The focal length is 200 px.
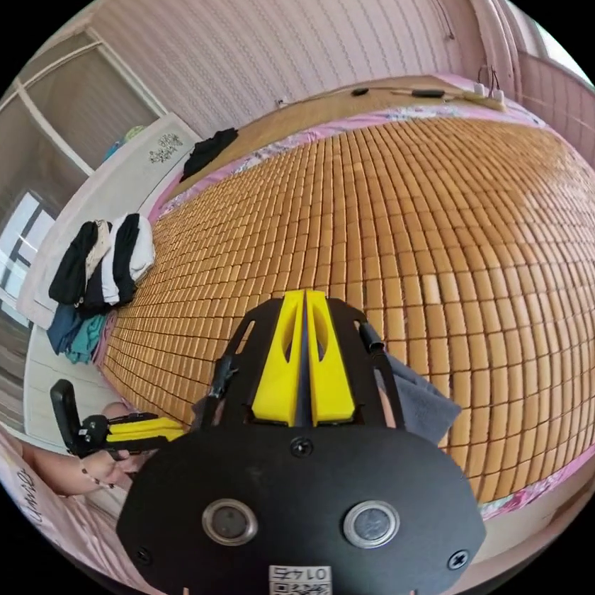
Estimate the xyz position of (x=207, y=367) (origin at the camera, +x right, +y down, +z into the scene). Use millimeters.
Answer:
(-158, 123, 321)

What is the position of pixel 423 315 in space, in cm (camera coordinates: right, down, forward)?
(15.3, 2.3, 21.5)

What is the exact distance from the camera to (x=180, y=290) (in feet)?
1.557

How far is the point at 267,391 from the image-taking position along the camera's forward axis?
6.6 centimetres

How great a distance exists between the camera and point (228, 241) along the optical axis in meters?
0.474

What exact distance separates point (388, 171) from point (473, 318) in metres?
0.339

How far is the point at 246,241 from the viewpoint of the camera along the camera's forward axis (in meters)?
0.441

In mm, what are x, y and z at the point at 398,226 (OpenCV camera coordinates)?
(162, -113, 284)

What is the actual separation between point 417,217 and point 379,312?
0.594 feet

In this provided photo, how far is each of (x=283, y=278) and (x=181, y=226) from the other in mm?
608

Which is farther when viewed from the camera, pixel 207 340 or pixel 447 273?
pixel 207 340

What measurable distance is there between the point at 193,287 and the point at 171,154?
1.616 m

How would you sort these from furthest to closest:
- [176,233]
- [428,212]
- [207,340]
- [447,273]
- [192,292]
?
[176,233]
[192,292]
[207,340]
[428,212]
[447,273]

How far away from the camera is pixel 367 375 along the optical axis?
6.9 centimetres

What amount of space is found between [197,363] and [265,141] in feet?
3.258

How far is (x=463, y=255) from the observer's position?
0.219m

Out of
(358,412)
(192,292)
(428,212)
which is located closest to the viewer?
(358,412)

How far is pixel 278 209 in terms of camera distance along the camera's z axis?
44.5 cm

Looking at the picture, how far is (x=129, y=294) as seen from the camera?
56.3 centimetres

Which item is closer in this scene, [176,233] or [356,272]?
[356,272]

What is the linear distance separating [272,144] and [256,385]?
0.978 m

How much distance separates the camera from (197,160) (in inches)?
45.37
